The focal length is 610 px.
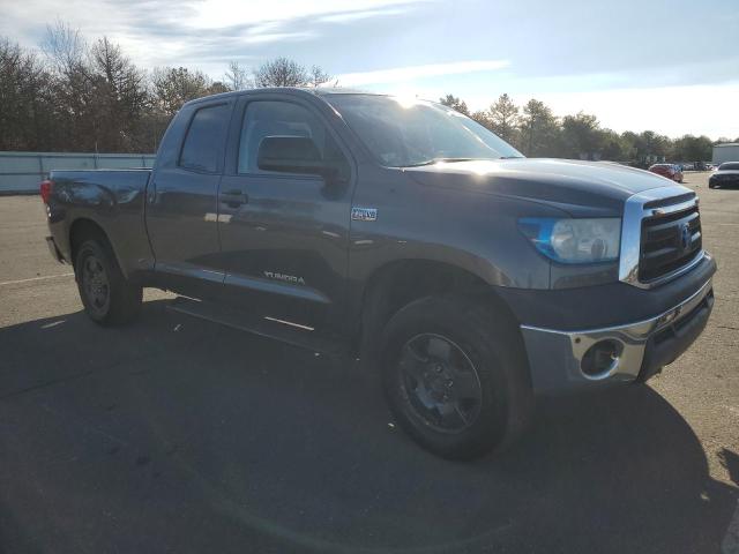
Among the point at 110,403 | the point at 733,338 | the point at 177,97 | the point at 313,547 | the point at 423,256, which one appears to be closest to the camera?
the point at 313,547

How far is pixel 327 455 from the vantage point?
3328 millimetres

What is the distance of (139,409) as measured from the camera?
3.92 metres

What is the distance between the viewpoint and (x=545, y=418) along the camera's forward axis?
12.2 feet

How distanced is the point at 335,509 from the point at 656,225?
2.12 m

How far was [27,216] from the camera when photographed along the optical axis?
1698 centimetres

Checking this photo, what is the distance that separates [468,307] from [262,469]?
1368 mm

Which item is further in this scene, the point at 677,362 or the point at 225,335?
the point at 225,335

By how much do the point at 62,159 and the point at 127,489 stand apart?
34.5m

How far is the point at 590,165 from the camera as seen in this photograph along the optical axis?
3682mm

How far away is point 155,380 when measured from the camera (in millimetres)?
4410

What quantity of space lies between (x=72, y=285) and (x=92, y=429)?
4.48m

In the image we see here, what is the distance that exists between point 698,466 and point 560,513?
89 centimetres

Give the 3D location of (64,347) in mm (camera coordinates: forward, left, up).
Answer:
(5145, 2582, -600)

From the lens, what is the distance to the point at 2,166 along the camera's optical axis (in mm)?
30281

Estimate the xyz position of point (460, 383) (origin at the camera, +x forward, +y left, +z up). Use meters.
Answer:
(3.12, -0.47, -0.55)

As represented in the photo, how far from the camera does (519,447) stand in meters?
3.39

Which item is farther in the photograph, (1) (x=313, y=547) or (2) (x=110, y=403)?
(2) (x=110, y=403)

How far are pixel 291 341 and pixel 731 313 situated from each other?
4.45 m

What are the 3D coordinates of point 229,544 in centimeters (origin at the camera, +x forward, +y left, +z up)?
(259, 60, -114)

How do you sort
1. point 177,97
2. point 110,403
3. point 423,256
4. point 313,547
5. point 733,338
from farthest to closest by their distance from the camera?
1. point 177,97
2. point 733,338
3. point 110,403
4. point 423,256
5. point 313,547

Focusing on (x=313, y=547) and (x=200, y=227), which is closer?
(x=313, y=547)

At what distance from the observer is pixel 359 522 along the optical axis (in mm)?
2740
